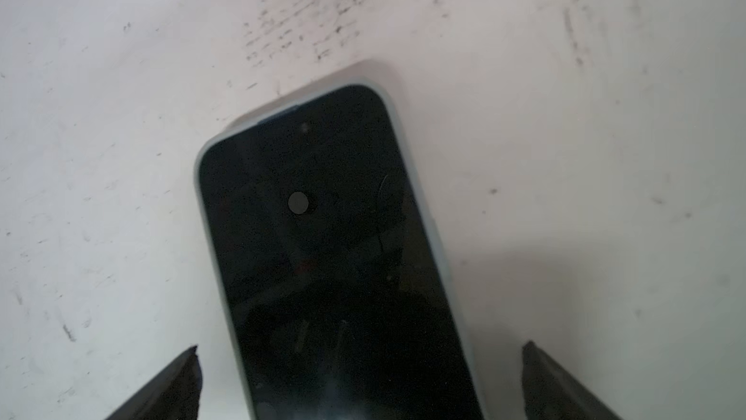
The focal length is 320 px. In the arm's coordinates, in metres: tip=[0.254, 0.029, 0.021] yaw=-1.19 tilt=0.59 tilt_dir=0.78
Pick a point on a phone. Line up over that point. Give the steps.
Phone: pixel (362, 394)
Where the gripper would land: (368, 356)
Error right in the image ≈ -0.002 m
Error up in the image ≈ -0.011 m
Image right, in the arm's axes = (cos(yaw), sin(yaw)) = (cos(-1.19), sin(-1.19)) = (0.372, -0.928)
Image up, in the arm's axes = (-sin(yaw), cos(yaw)) = (0.928, 0.372)
Move = error right × image right + error up × image up = -0.002 × (0.372, -0.928) + (-0.011) × (0.928, 0.372) = (-0.011, -0.002) m
Target = tip + move = (0.254, 0.029) + (-0.011, -0.002) = (0.243, 0.027) m
Distance to move = √((-0.011)² + (-0.002)²) = 0.011 m
Lined up to begin with (within 0.02 m)? 0.011 < 0.02, so yes
